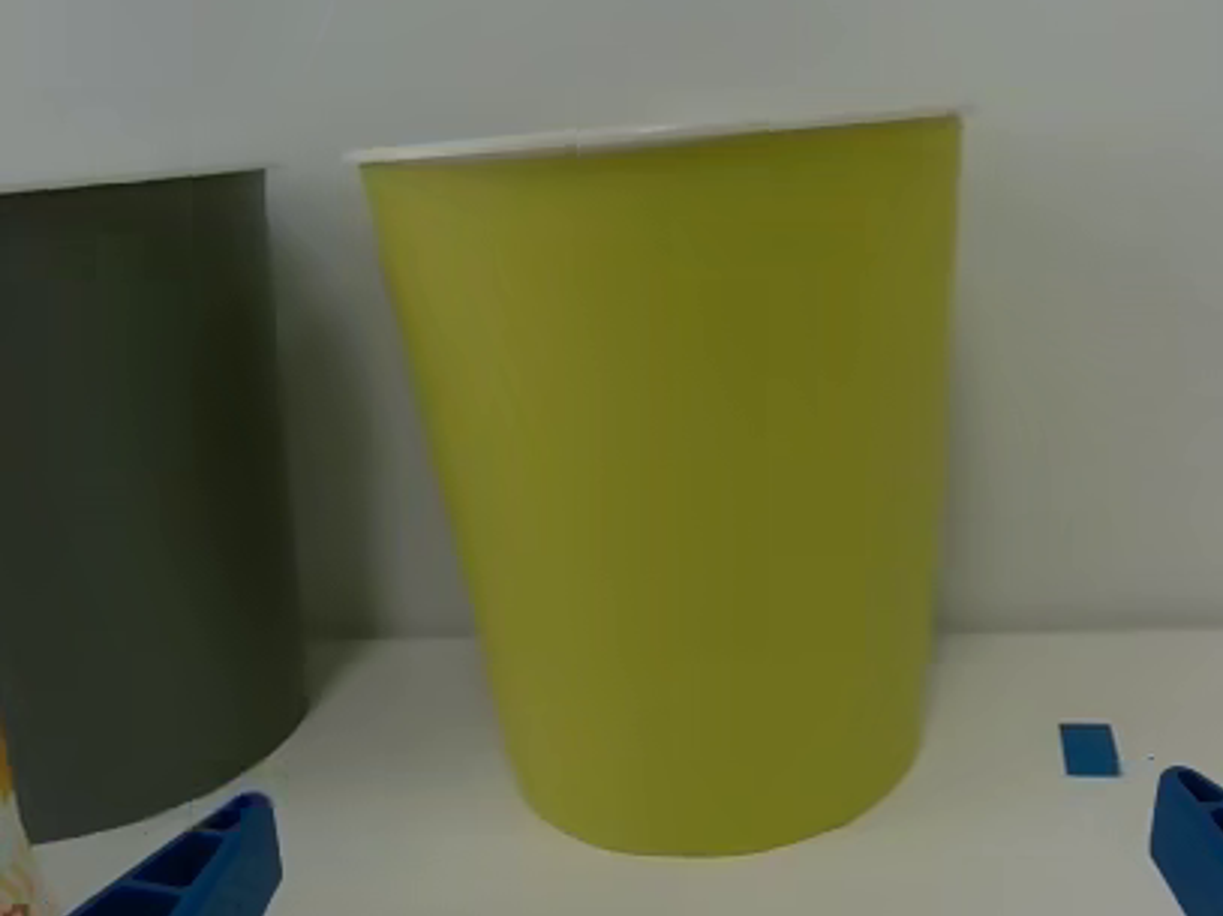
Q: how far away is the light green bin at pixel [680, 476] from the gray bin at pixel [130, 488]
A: 8.0in.
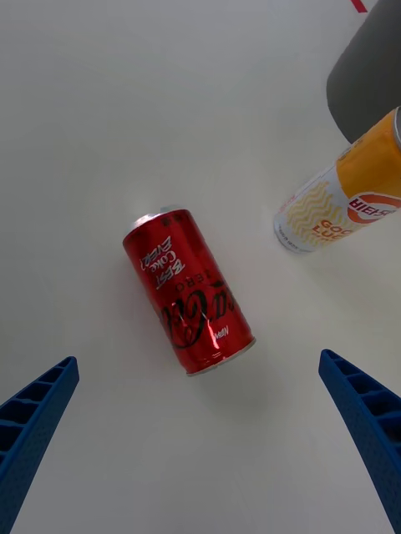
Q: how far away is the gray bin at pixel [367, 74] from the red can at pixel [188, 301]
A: 11.3in.
